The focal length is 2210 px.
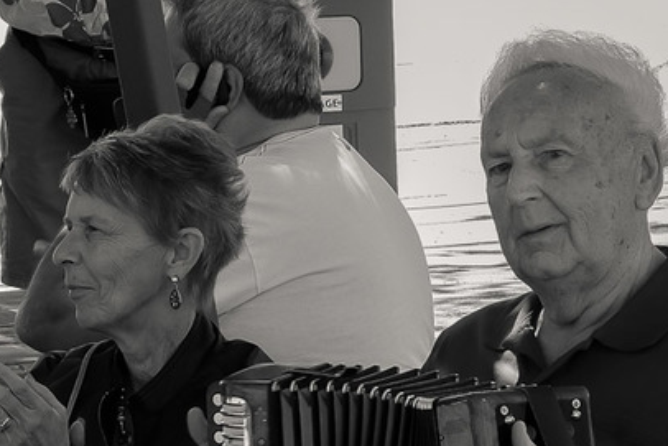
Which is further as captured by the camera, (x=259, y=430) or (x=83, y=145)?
(x=83, y=145)

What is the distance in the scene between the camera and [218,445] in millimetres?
2810

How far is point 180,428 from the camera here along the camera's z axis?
321 centimetres

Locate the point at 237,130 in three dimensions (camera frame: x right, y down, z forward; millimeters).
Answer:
(-161, -153, 3701)

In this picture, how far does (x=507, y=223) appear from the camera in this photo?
296cm

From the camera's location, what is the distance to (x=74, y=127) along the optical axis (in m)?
5.48

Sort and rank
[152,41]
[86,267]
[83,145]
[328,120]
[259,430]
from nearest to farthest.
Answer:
1. [259,430]
2. [86,267]
3. [152,41]
4. [83,145]
5. [328,120]

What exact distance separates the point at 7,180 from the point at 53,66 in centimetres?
32

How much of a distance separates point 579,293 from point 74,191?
2.72 ft

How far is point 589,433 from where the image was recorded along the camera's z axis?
8.35ft

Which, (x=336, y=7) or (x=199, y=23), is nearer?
(x=199, y=23)

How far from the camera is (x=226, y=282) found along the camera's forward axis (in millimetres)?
3436

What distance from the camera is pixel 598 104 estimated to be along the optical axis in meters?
2.96

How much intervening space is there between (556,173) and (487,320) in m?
0.31

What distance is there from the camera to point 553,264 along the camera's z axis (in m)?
2.92

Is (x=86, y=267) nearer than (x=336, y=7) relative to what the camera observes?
Yes

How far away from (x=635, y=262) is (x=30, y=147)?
2.81 metres

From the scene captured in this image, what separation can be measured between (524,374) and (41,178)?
2.72m

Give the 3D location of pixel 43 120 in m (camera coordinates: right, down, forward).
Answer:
(-0.72, -0.25, 5.49)

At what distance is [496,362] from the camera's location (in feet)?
10.1

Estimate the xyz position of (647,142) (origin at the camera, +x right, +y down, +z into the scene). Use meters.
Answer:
(0.42, -0.11, 2.97)

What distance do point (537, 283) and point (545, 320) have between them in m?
0.10

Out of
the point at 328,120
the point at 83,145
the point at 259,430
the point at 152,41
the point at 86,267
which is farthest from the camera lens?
the point at 328,120
